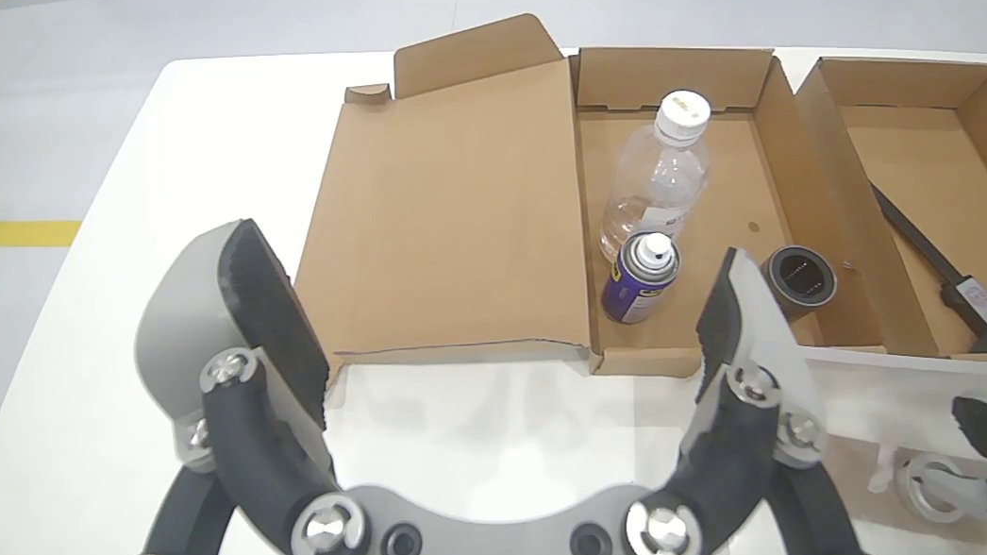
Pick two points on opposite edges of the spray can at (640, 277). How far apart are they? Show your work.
Actual span ≈ 3.9 cm
Endpoints: (614, 262), (662, 291)
Span in the image = √((662 - 614)² + (291 - 262)²) = 56 px
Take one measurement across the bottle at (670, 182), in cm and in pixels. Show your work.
Actual span ≈ 5.9 cm
Endpoints: (617, 168), (701, 190)
Span in the image = √((701 - 617)² + (190 - 168)²) = 87 px
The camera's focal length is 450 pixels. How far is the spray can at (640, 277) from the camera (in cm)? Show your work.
Depth = focal length × actual span / span in the image = 450 × 3.9 / 56 = 31.3 cm
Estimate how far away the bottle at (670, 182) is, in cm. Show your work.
Depth = focal length × actual span / span in the image = 450 × 5.9 / 87 = 30.5 cm
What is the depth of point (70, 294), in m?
0.436
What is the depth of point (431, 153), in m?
0.467
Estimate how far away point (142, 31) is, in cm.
196.5
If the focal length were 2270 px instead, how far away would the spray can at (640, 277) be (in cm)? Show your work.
Depth = focal length × actual span / span in the image = 2270 × 3.9 / 56 = 158.1 cm
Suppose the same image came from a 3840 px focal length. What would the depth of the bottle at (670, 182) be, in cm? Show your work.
Depth = focal length × actual span / span in the image = 3840 × 5.9 / 87 = 260.4 cm
